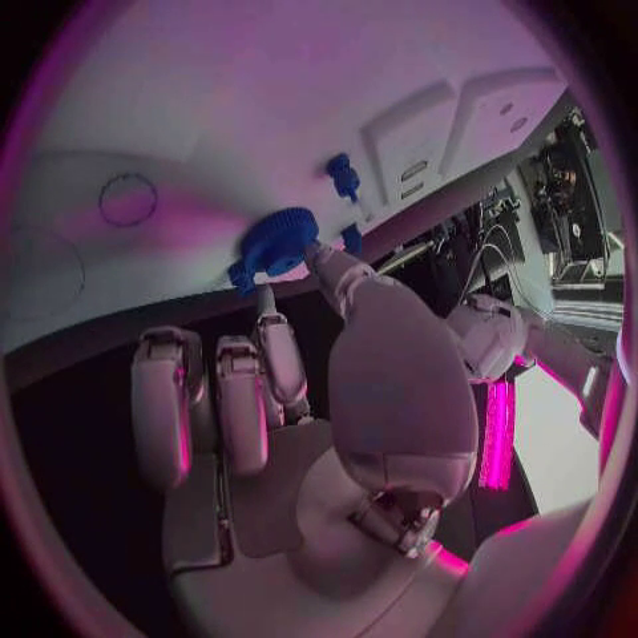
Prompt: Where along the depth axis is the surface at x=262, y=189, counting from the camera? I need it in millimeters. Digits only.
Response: 81

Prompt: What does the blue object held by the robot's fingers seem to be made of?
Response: Probably plastic

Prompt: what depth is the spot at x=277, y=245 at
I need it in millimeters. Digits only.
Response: 118

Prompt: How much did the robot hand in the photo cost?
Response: The photo can't tell us how much the robot hand cost.

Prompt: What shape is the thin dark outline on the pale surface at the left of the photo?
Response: It is a circle.

